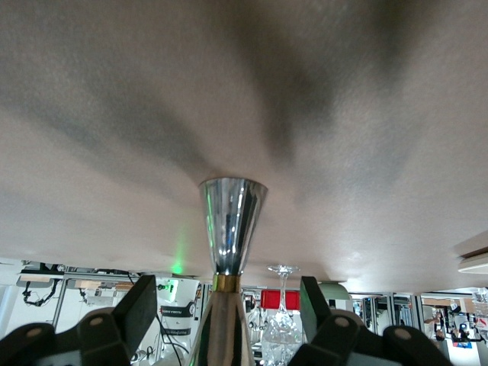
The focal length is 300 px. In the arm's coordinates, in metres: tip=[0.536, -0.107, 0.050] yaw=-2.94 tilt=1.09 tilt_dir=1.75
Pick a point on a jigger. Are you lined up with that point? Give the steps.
Jigger: at (232, 221)
Going straight down, the gripper lands at: (233, 197)
Gap right in the picture ≈ 0.001 m
Gap up in the picture ≈ 0.020 m (measured in the arm's xy plane; from this camera angle, the point appears below the landing spot)
Picture right, in the arm's axes = (cos(yaw), sin(yaw)) = (cos(-2.94), sin(-2.94)) = (-0.980, -0.200)
Picture up, in the arm's axes = (-sin(yaw), cos(yaw)) = (0.200, -0.980)
Move = gap right * picture right + gap up * picture up = 0.001 * (-0.980, -0.200) + 0.020 * (0.200, -0.980) = (0.003, -0.020) m
New position = tip + move = (0.536, -0.107) + (0.003, -0.020) = (0.539, -0.127) m
Distance to move = sqrt(0.003^2 + (-0.020)^2) = 0.02022 m
Lined up (within 0.02 m)? 0.02022 >= 0.02, so no
